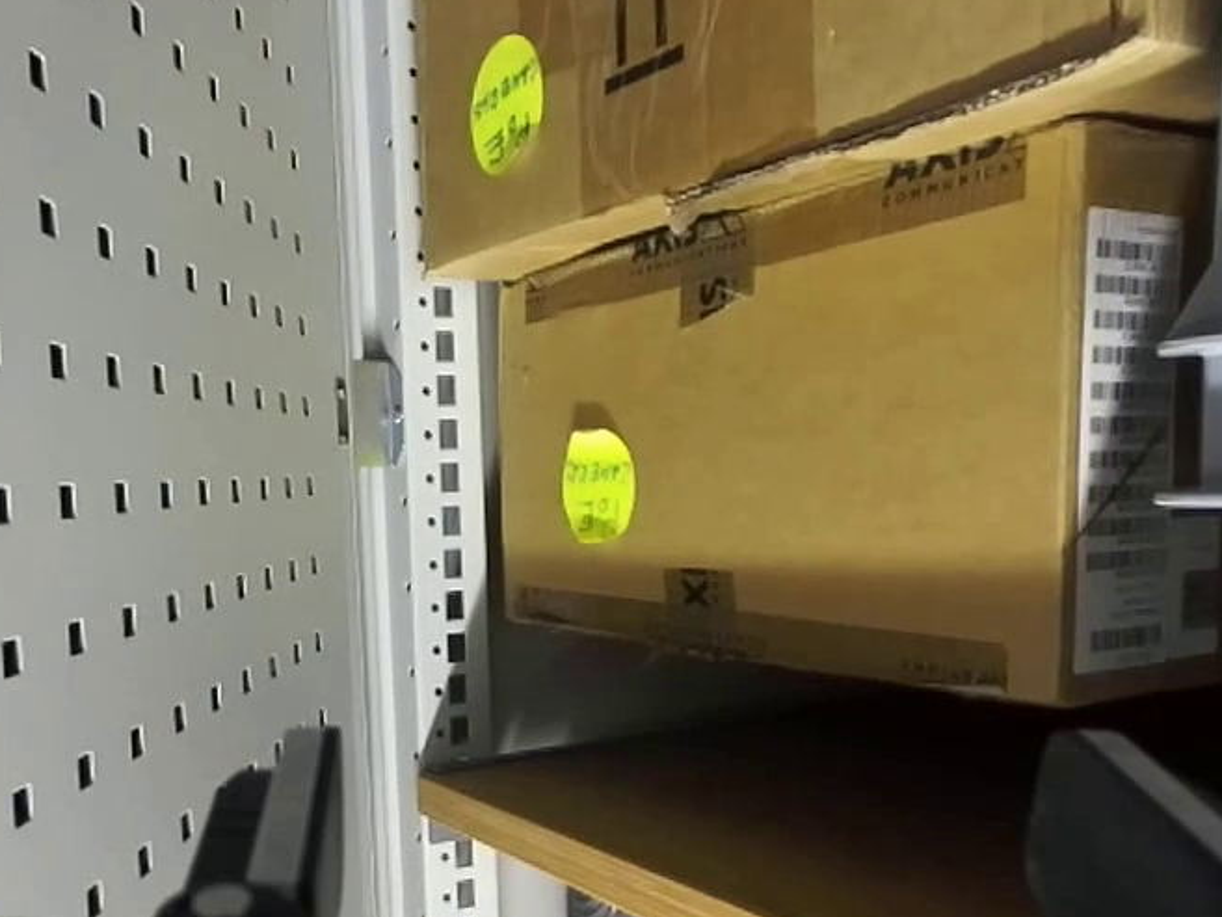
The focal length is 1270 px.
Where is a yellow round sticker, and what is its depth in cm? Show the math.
Pixel: (503, 118)
Edges: (506, 36), (506, 170)
Size in pixels = 170 − 36 = 134 px
True size ≈ 6.1 cm
Distance = focal length × true size ÷ size in pixels = 1270 × 6.1 ÷ 134 = 57.8 cm
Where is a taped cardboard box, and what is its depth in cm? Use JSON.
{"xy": [661, 84], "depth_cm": 51.2}
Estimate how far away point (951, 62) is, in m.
0.397
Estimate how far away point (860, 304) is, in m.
0.488
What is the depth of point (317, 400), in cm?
63.4
